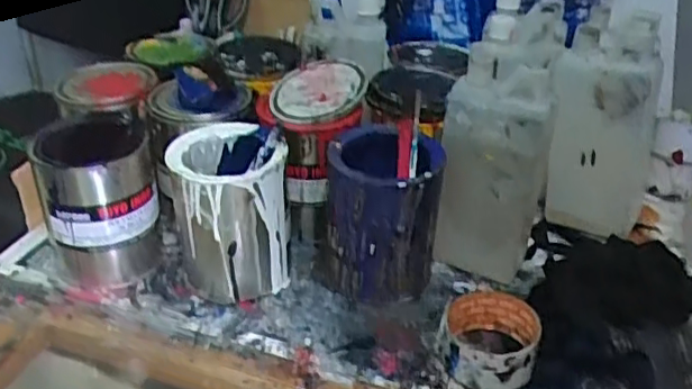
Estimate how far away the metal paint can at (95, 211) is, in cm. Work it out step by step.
Opposite edges: (95, 114), (95, 288)
Physical size: about 17.5 cm
Size in pixels = 288 - 114 = 174 px
Focal length: about 690 px
Distance = focal length * physical size / size in pixels = 690 * 17.5 / 174 = 69.4 cm
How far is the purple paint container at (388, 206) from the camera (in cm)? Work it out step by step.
Opposite edges: (385, 124), (378, 303)
Physical size: about 17.7 cm
Size in pixels = sqrt((385 - 378)^2 + (303 - 124)^2) = 179 px
Distance = focal length * physical size / size in pixels = 690 * 17.7 / 179 = 68.2 cm
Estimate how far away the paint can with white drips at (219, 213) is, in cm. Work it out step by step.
Opposite edges: (226, 122), (226, 304)
Physical size: about 17.6 cm
Size in pixels = 304 - 122 = 182 px
Distance = focal length * physical size / size in pixels = 690 * 17.6 / 182 = 66.7 cm
